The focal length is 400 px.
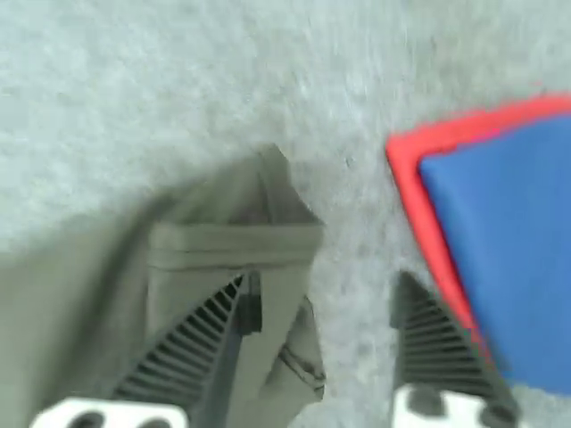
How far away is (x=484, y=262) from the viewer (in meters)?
0.221

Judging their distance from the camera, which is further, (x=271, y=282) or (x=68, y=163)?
(x=68, y=163)

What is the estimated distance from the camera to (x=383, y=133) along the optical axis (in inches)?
10.30

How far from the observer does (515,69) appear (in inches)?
11.82

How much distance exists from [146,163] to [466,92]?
221 millimetres

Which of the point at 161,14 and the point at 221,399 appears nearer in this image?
the point at 221,399

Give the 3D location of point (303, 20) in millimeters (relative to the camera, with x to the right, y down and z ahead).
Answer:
(13, -126, 260)

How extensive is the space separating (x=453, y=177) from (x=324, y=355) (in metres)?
0.126

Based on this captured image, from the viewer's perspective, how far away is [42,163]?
0.208m

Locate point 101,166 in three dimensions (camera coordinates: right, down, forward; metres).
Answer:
(-0.097, -0.026, 0.215)

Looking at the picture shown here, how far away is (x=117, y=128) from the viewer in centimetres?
22.1

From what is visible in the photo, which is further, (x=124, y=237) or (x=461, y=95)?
(x=461, y=95)

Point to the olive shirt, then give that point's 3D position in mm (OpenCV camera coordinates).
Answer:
(223, 240), at (-25, 10, 167)

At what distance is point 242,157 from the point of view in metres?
0.236

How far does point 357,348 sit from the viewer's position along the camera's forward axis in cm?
23.4

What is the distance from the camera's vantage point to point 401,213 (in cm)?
25.5

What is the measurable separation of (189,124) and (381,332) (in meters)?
0.165

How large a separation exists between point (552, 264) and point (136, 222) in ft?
0.731
